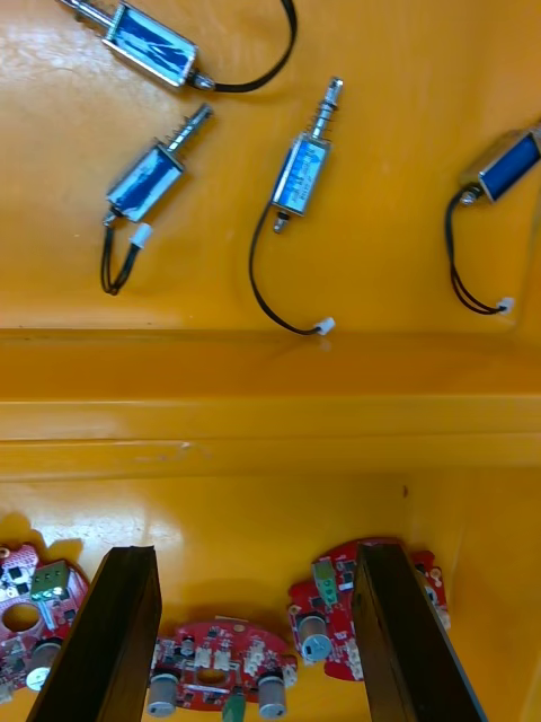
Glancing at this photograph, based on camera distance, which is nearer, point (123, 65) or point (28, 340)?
point (123, 65)

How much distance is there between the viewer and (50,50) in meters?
0.164

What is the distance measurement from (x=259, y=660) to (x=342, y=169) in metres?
0.255

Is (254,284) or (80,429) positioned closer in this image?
(80,429)

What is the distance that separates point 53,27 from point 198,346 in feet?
0.430

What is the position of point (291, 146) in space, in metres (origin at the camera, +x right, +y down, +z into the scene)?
(0.013, -0.084, 0.183)

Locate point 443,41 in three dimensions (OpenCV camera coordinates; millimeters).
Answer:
(74, -125, 177)

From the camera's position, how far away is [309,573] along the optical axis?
25.1cm

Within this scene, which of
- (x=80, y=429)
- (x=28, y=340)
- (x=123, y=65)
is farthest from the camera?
(x=28, y=340)

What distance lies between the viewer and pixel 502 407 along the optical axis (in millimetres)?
156

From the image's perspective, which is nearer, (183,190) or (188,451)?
(188,451)

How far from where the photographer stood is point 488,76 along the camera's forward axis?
0.597ft

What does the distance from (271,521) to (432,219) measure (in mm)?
172

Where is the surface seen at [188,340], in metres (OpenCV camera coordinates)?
(-0.031, -0.004, 0.197)

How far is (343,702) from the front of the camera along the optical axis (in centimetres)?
28.6

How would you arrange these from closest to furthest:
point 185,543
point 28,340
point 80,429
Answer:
point 80,429 < point 28,340 < point 185,543

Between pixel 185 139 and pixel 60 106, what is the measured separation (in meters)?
0.050

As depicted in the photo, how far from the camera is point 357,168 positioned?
7.41 inches

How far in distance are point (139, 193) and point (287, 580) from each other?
218 millimetres

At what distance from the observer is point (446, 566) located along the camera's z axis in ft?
0.854

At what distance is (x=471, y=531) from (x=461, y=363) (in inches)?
4.85

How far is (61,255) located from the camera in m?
0.187

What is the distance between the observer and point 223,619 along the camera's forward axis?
24.0cm
